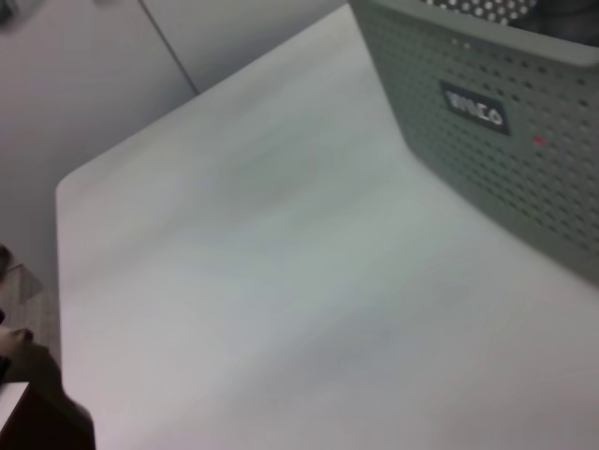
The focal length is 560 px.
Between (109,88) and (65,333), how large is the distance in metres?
0.40

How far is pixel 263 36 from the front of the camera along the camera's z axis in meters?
0.79

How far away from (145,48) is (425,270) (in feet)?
1.79

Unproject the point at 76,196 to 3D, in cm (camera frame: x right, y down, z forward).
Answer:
(-27.2, -3.7, 67.8)

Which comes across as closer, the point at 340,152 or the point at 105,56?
the point at 340,152

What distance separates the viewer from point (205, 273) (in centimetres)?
46.7

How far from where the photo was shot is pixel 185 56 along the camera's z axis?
0.77m

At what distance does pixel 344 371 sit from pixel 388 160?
0.20 metres

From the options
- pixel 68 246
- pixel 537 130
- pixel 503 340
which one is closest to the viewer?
pixel 537 130

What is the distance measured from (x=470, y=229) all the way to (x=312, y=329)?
0.12 metres

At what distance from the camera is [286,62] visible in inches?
27.47

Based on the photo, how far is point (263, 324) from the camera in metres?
0.40

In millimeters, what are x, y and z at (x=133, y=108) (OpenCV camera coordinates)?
(-238, -165, 788)

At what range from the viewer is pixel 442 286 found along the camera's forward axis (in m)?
0.36

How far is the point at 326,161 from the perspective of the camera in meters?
0.51

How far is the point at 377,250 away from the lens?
402 mm

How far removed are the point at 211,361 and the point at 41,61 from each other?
52.0 cm

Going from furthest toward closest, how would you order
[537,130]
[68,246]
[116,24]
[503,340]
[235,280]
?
[116,24], [68,246], [235,280], [503,340], [537,130]

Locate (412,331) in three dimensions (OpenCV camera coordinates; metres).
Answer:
(0.064, 0.062, 0.341)

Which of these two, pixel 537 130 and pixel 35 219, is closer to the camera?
pixel 537 130

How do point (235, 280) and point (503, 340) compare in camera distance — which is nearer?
point (503, 340)

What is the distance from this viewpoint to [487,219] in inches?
14.99

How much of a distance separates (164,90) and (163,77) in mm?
18
